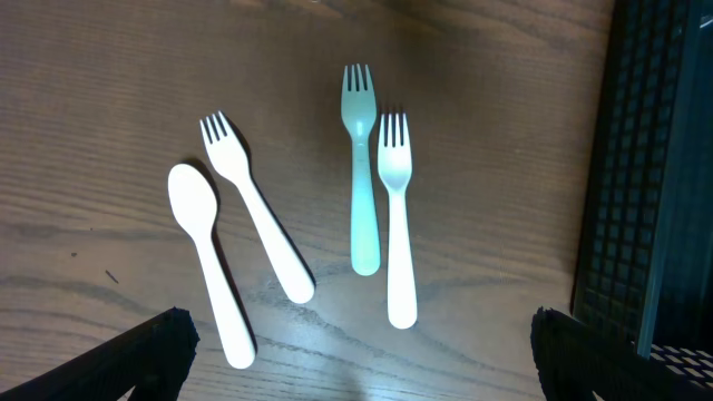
### By how much, and which way, is the black basket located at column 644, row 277 off to the side of the gripper, in centimetres? Roughly is fine.
right 17

### If the jaws kept going straight ahead, would they pass within 4.4 centimetres of the white fork located at column 394, row 143?
yes

### Am I, at my fingertips, closer than 49 centimetres to the white spoon located at column 194, row 204?
yes

